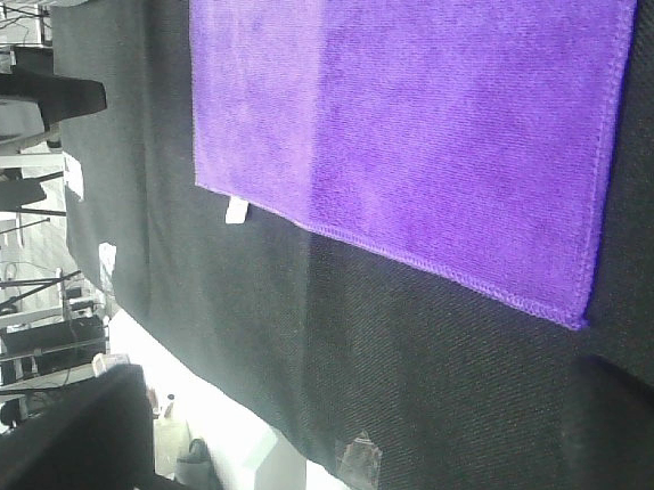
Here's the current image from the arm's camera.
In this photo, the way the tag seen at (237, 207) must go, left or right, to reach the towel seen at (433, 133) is right.
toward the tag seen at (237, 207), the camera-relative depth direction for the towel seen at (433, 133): farther
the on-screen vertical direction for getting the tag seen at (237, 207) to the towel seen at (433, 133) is up
